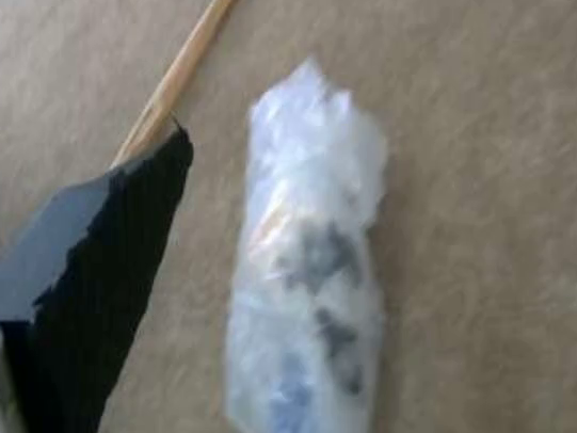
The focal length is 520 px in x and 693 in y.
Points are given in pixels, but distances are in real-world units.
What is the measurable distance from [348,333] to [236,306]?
0.176ft

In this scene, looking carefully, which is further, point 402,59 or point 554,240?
point 402,59

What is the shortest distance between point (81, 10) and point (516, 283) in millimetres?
508

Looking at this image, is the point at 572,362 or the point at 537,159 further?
the point at 537,159

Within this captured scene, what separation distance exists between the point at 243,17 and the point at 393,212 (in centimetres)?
20.8

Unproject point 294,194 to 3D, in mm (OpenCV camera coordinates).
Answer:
(3, -7, 225)

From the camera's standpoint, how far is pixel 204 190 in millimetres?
348

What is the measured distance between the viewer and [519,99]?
0.256 metres

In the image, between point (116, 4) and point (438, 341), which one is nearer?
point (438, 341)

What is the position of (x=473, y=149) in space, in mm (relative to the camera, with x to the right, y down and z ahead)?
(96, -26, 259)

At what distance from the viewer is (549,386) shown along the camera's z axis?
0.198 meters

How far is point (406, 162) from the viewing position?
0.277 m

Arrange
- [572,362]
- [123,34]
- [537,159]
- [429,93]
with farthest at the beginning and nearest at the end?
[123,34], [429,93], [537,159], [572,362]

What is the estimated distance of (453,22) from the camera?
30.1 cm

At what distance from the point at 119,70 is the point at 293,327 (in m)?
0.327

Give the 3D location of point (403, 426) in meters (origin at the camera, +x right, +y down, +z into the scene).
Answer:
(0.050, 0.067, 0.222)

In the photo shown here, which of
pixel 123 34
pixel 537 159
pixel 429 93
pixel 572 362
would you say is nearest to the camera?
pixel 572 362

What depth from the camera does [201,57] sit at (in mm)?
413

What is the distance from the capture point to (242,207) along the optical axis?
1.063 feet

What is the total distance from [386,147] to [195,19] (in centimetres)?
22.9

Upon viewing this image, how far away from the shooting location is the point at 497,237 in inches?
9.18

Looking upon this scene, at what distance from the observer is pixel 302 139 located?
0.234 m

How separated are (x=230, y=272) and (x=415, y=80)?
13.8cm
